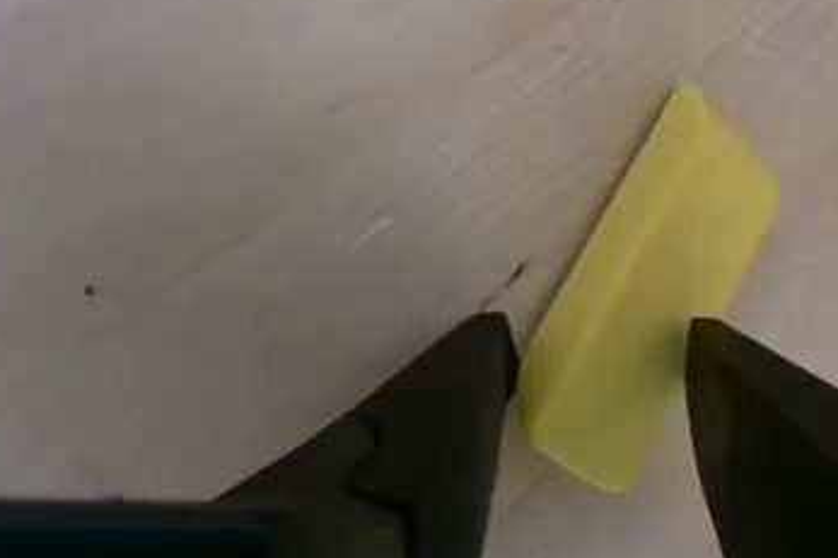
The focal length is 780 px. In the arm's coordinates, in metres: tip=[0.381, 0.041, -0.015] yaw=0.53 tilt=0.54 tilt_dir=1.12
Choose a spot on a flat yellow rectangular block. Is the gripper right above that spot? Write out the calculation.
Flat yellow rectangular block: at (655, 288)
Spot straight below the gripper: (589, 349)
Offset right in the picture ≈ 0.002 m
Offset up in the picture ≈ 0.010 m
Picture right, in the arm's axes = (cos(yaw), sin(yaw)) = (cos(0.53), sin(0.53)) = (0.863, 0.506)
Picture up, in the arm's axes = (-sin(yaw), cos(yaw)) = (-0.506, 0.863)
Move = offset right · picture right + offset up · picture up = 0.002 · (0.863, 0.506) + 0.010 · (-0.506, 0.863) = (-0.003, 0.010) m
New position = tip + move = (0.381, 0.041) + (-0.003, 0.010) = (0.378, 0.051) m
Distance to move = √((-0.003)² + 0.010²) = 0.010 m
Lined up (within 0.02 m)? 0.010 < 0.02, so yes
